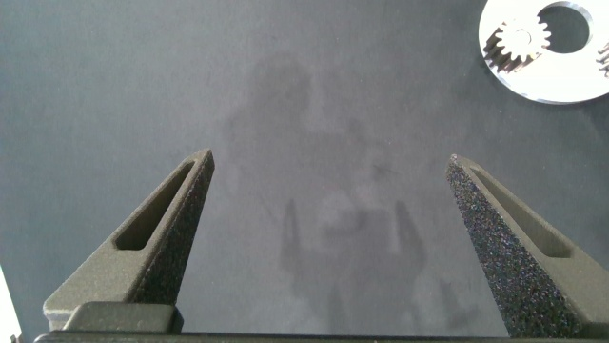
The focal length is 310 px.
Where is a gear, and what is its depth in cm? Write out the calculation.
Position in the image: (517, 43)
Opposite edges: (503, 22), (529, 62)
Size in pixels = sqrt((529 - 503)^2 + (62 - 22)^2) = 48 px
True size ≈ 4.0 cm
Distance from the camera = focal length * true size / size in pixels = 310 * 4.0 / 48 = 25.8 cm
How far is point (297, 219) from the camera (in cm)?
29.8
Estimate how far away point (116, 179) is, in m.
0.326
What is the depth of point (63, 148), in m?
0.338
